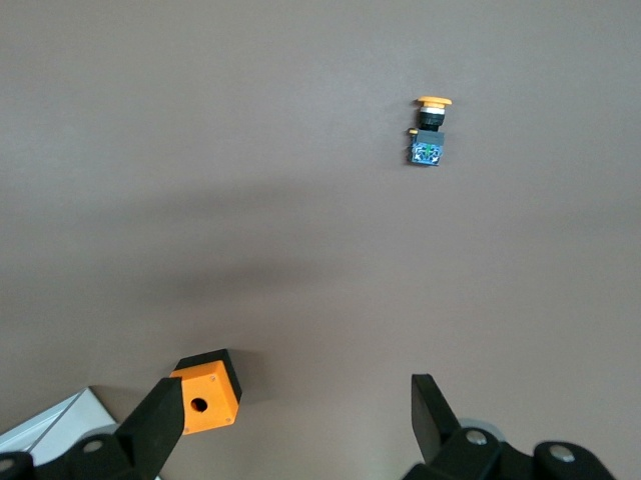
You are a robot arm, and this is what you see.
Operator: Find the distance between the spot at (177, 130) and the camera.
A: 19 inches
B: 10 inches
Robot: A
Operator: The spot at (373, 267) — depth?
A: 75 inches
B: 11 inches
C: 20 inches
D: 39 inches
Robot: C
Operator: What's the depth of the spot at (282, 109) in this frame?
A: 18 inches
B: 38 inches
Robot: A
